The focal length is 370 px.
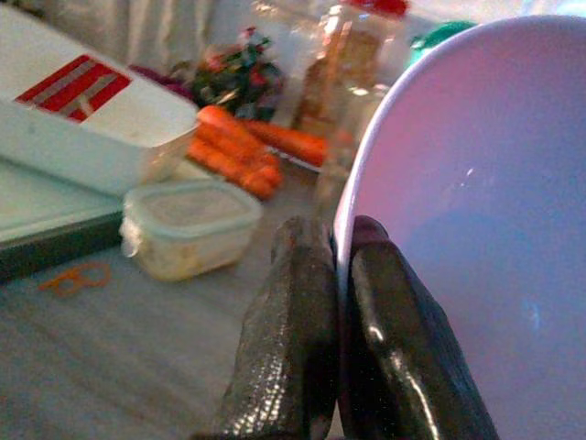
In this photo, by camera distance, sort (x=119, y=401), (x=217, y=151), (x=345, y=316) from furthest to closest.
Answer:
(x=217, y=151), (x=119, y=401), (x=345, y=316)

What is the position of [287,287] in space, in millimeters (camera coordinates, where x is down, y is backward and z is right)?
(13, -64, -1)

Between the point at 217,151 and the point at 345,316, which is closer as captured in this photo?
the point at 345,316

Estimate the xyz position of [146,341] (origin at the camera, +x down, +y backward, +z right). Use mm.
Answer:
(66, -193, -75)

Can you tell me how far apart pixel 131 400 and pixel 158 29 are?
0.777 meters

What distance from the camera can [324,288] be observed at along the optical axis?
2.56 inches

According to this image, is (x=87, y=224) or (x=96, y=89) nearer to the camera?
(x=87, y=224)

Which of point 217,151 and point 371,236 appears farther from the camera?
point 217,151

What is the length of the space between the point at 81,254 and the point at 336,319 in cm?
21.4

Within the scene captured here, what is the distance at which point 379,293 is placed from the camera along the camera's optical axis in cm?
6.3

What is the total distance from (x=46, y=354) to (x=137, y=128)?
0.160 metres

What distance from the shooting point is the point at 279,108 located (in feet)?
1.820

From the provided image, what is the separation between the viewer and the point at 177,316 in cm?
21.3

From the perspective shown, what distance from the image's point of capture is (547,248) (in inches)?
5.32

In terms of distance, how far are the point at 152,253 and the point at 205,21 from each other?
25.37 inches

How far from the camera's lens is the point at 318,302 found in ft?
0.204

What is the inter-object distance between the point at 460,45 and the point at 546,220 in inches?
3.17

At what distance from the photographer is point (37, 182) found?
24.8 centimetres

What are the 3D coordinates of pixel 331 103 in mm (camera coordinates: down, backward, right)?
(-161, -542, 58)

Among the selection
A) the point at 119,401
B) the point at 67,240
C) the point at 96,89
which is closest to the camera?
the point at 119,401

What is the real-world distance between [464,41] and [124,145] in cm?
21.8

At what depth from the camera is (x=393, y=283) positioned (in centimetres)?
6.5

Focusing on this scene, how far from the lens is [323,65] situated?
1.787 feet
